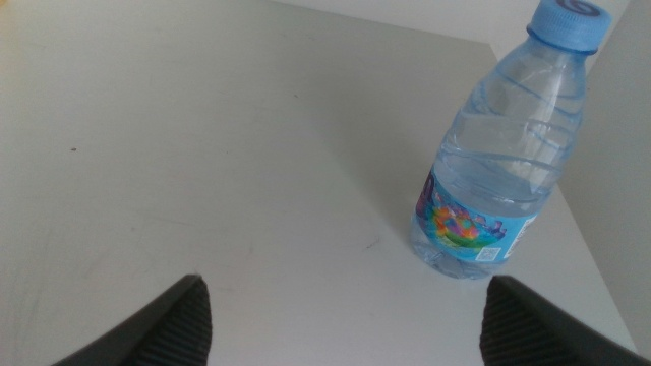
gripper lateral delta to the bottle (mm):
right 84
the blue cap sideways distance from gripper (mm):
right 97
forward gap from the jaw tips along the gripper's pointing direction to the bottle (mm):
122
